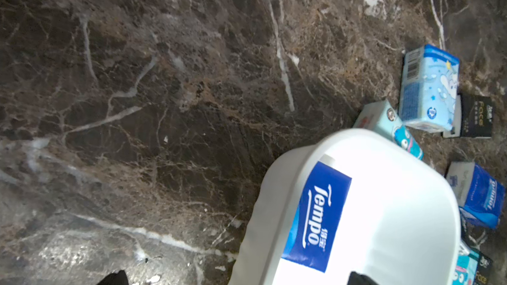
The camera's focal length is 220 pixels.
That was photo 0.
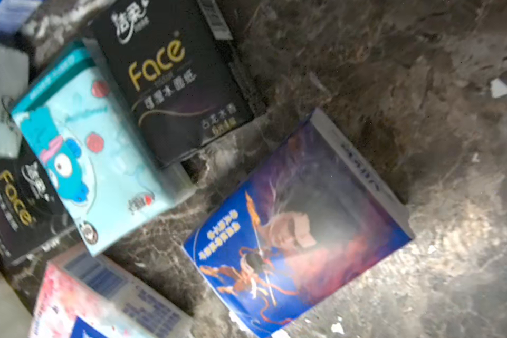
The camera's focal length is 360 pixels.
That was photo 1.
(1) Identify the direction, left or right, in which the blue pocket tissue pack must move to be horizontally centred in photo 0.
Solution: Left.
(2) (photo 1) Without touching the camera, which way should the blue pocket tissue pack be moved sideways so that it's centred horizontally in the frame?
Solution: Right.
